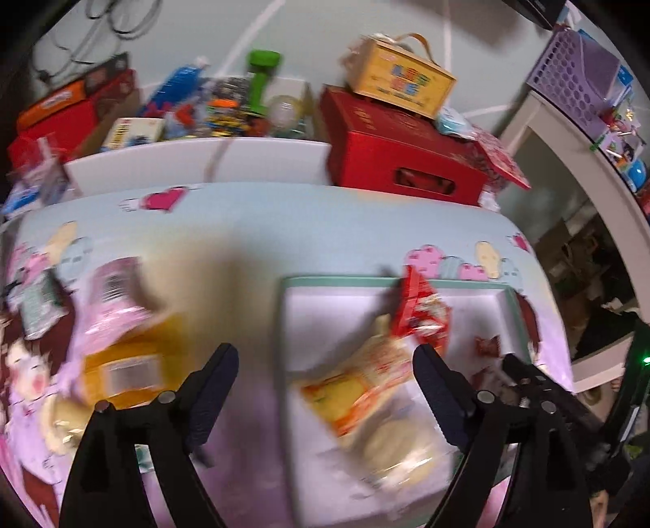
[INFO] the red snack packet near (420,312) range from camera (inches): 8
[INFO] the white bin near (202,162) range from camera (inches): 11
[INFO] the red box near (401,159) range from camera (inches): 14
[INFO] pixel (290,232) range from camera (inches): 10
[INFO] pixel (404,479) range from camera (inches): 5
